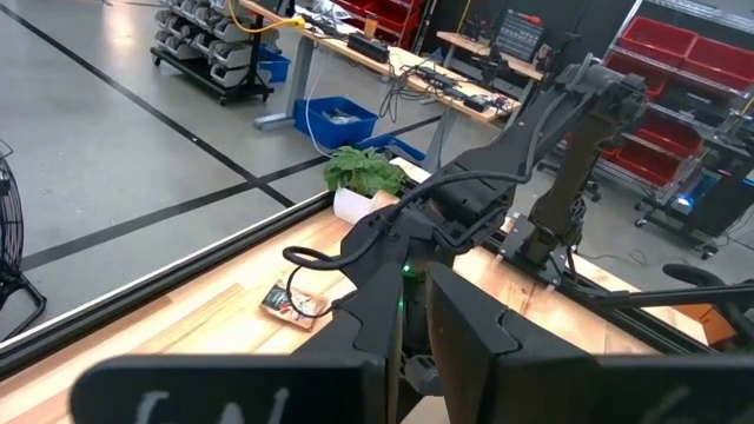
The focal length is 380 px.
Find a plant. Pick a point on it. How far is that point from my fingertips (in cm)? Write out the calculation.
Where the fingertips would meet: pixel (415, 282), depth ≈ 11.0 cm
Plant: pixel (359, 171), depth ≈ 63.6 cm
Ahead = object depth - fingertip depth = 63.6 - 11.0 = 52.6 cm
Right of the fingertips ≈ -4.4 cm
Down from the fingertips ≈ -9.2 cm
Total distance = √(ahead² + right² + down²) = √(52.6² + (-4.4)² + (-9.2)²) = 53.6 cm
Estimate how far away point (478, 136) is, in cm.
410.3
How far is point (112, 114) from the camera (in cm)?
240.3
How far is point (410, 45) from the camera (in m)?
4.711
